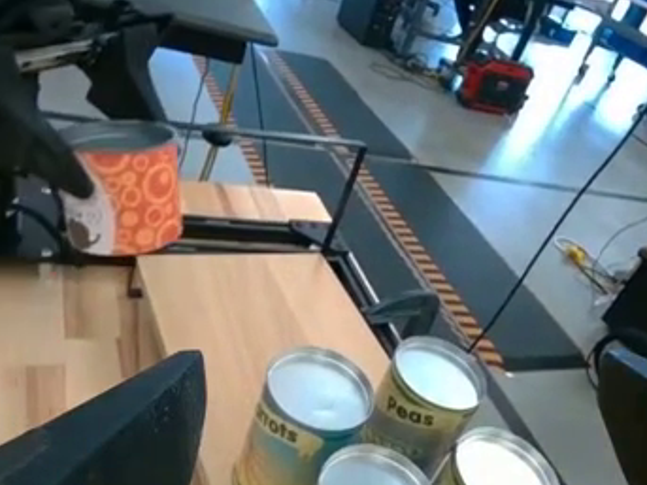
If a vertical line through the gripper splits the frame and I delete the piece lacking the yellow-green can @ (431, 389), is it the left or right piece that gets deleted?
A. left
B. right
A. left
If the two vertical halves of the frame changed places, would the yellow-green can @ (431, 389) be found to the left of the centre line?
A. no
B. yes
B. yes
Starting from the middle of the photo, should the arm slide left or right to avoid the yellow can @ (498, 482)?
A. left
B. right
A. left
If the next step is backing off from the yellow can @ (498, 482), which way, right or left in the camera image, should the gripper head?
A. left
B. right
A. left
